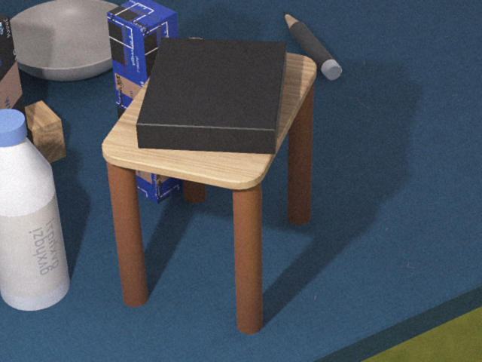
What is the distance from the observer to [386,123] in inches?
43.12

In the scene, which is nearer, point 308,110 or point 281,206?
point 308,110

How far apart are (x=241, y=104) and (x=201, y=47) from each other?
85mm

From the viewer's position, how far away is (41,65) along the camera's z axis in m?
1.182

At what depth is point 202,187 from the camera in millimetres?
999

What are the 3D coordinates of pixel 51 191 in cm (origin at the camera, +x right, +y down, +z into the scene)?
(-14.6, 0.8, 85.3)

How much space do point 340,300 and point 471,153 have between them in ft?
0.781

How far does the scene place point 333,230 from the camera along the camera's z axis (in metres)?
0.973

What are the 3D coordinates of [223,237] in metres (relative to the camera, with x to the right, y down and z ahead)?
(-0.015, 0.050, 0.968)

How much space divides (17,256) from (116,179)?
0.361 ft

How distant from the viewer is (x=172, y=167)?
78.9 cm

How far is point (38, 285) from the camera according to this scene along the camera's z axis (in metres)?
0.888

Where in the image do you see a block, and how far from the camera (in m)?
(45, 131), 1.033 m

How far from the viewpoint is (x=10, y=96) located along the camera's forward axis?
95.3 centimetres

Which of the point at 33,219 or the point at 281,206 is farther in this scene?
the point at 281,206

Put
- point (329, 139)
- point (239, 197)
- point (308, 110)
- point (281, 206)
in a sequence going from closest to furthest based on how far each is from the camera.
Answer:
point (239, 197)
point (308, 110)
point (281, 206)
point (329, 139)

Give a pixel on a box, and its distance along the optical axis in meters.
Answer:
(214, 96), 0.818 meters

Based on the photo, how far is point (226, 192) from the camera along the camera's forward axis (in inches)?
40.00

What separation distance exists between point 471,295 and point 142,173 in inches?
12.07
